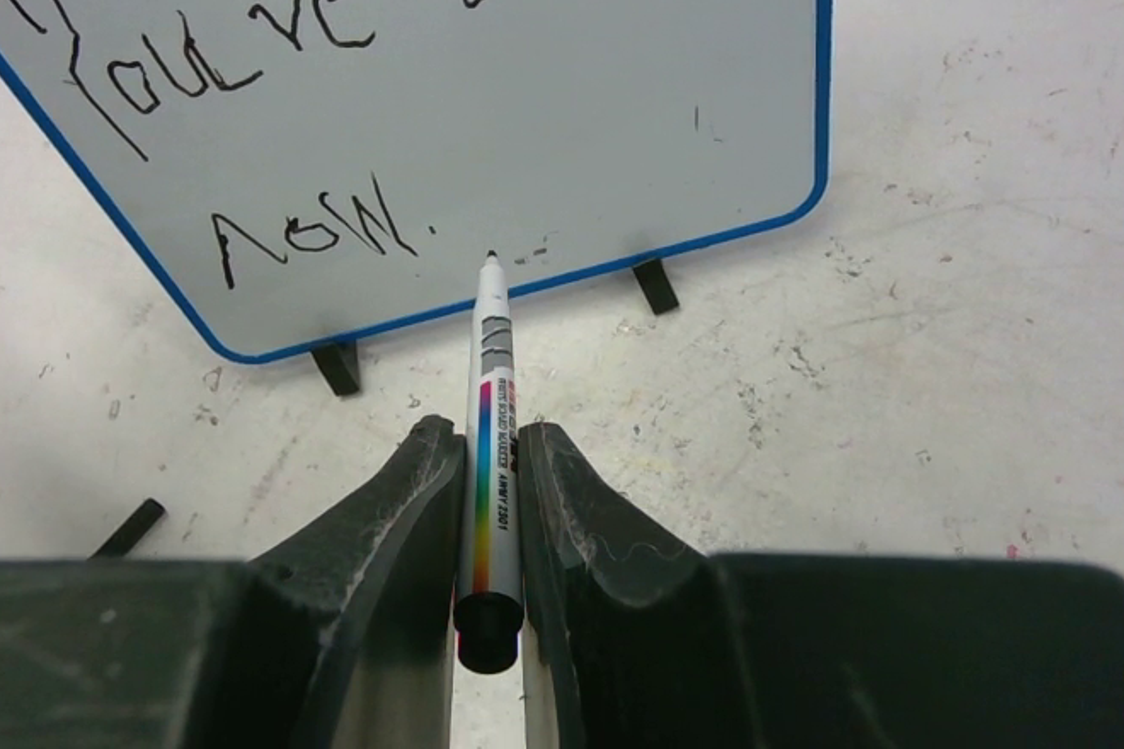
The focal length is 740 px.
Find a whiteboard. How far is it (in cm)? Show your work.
Pixel: (341, 109)
Opposite edges: (57, 147), (826, 147)
Size in pixels = 826 − 57 = 769 px
Actual size ≈ 31.2 cm
Depth = focal length × actual size ÷ size in pixels = 740 × 31.2 ÷ 769 = 30.0 cm
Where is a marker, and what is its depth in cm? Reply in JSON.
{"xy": [491, 586], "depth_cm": 10.7}
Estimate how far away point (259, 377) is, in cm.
38.7
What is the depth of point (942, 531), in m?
0.284
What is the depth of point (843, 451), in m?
0.306
